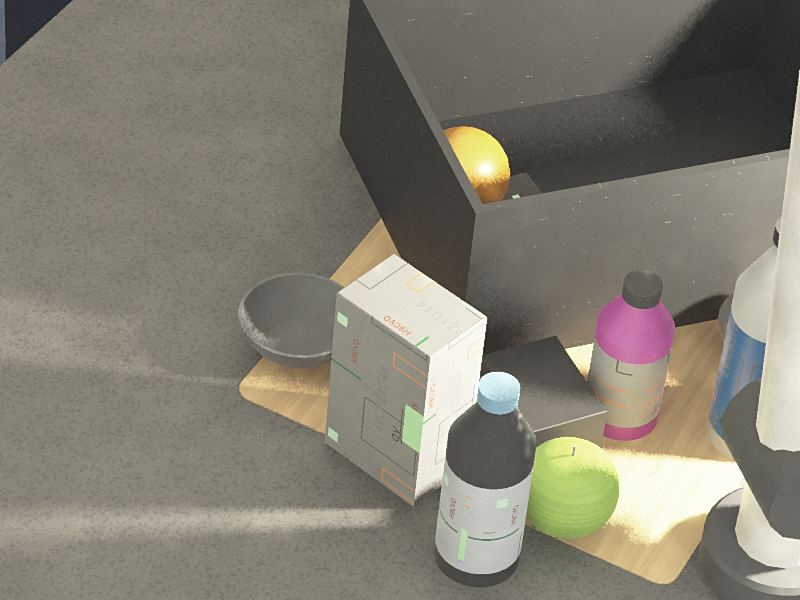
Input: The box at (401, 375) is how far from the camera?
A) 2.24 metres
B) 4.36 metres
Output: A
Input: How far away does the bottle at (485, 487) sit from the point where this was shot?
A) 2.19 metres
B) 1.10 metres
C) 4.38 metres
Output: A
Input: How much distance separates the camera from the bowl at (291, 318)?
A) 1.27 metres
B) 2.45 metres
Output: B
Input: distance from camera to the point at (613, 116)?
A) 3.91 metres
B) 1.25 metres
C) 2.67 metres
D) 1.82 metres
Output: C
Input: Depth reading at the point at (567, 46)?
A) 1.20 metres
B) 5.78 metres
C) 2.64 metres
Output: C
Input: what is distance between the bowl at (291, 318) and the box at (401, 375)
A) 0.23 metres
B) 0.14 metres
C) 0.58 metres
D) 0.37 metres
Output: A
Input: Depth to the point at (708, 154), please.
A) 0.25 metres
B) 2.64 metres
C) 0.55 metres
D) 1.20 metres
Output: B
